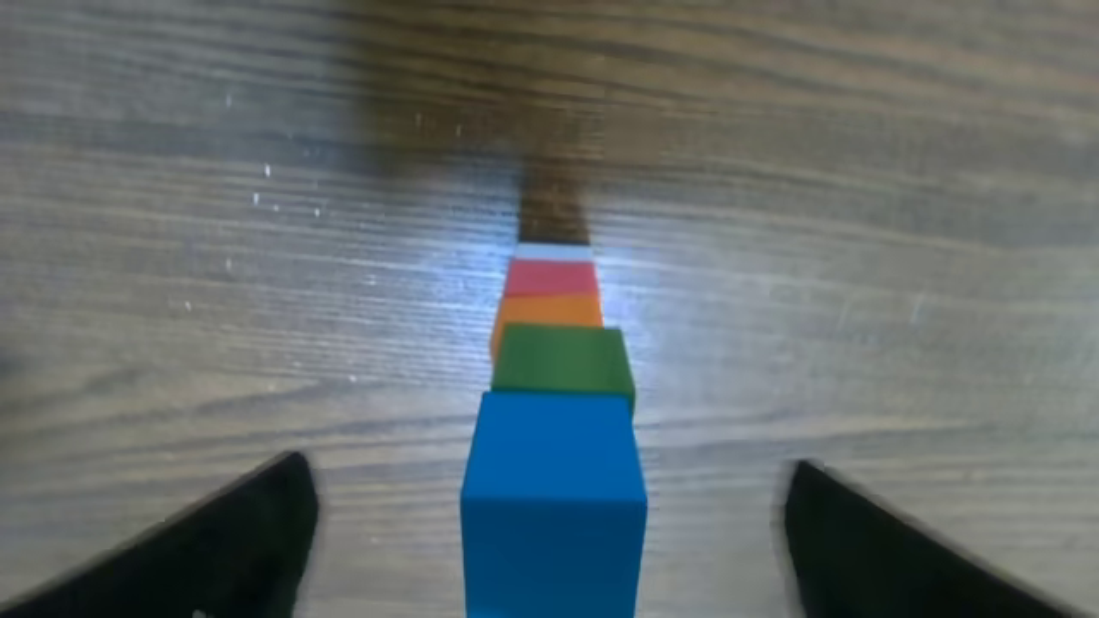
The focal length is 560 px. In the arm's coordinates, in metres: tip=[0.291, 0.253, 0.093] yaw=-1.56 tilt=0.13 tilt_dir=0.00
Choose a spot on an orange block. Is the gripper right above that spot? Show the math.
Orange block: pixel (574, 309)
Spot straight below the gripper: (548, 487)
Offset right in the image: about 0.005 m
Offset up in the image: about 0.016 m
Image right, in the arm's axes = (cos(yaw), sin(yaw)) = (cos(-1.56), sin(-1.56)) = (0.011, -1.000)
Image up, in the arm's axes = (-sin(yaw), cos(yaw)) = (1.000, 0.011)
Move = offset right * image right + offset up * image up = 0.005 * (0.011, -1.000) + 0.016 * (1.000, 0.011) = (0.016, -0.005) m
Target = tip + move = (0.291, 0.253) + (0.016, -0.005) = (0.307, 0.248) m
Distance to move = sqrt(0.016^2 + (-0.005)^2) = 0.017 m
Lined up (within 0.02 m)? 0.017 < 0.02, so yes
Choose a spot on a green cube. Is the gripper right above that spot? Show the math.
Green cube: pixel (555, 359)
Spot straight below the gripper: (548, 487)
Offset right in the image: about 0.001 m
Offset up in the image: about 0.015 m
Image right, in the arm's axes = (cos(yaw), sin(yaw)) = (cos(-1.56), sin(-1.56)) = (0.011, -1.000)
Image up, in the arm's axes = (-sin(yaw), cos(yaw)) = (1.000, 0.011)
Move = offset right * image right + offset up * image up = 0.001 * (0.011, -1.000) + 0.015 * (1.000, 0.011) = (0.015, -0.001) m
Target = tip + move = (0.291, 0.253) + (0.015, -0.001) = (0.306, 0.252) m
Distance to move = sqrt(0.015^2 + (-0.001)^2) = 0.015 m
Lined up (within 0.02 m)? 0.015 < 0.02, so yes
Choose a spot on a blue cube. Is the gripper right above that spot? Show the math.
Blue cube: pixel (555, 503)
Spot straight below the gripper: (548, 487)
Offset right in the image: about 0.001 m
Offset up in the image: about 0.010 m (measured in the arm's xy plane; from this camera angle, the point appears below the landing spot)
Image right, in the arm's axes = (cos(yaw), sin(yaw)) = (cos(-1.56), sin(-1.56)) = (0.011, -1.000)
Image up, in the arm's axes = (-sin(yaw), cos(yaw)) = (1.000, 0.011)
Move = offset right * image right + offset up * image up = 0.001 * (0.011, -1.000) + 0.010 * (1.000, 0.011) = (0.010, -0.001) m
Target = tip + move = (0.291, 0.253) + (0.010, -0.001) = (0.301, 0.252) m
Distance to move = sqrt(0.010^2 + (-0.001)^2) = 0.010 m
Lined up (within 0.02 m)? 0.010 < 0.02, so yes
